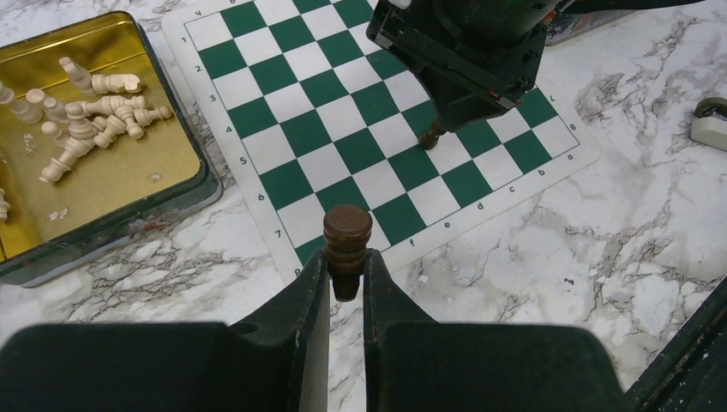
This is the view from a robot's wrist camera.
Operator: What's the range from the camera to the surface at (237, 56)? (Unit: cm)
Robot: 36.6
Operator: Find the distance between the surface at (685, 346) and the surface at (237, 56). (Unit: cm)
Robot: 49.1
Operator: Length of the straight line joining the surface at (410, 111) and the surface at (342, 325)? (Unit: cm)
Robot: 21.0
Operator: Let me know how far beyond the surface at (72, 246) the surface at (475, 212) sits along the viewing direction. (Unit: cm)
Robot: 7.8
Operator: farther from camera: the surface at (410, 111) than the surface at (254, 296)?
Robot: yes
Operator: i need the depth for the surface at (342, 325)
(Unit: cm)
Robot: 30.0
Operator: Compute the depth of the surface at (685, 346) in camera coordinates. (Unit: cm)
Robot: 32.2
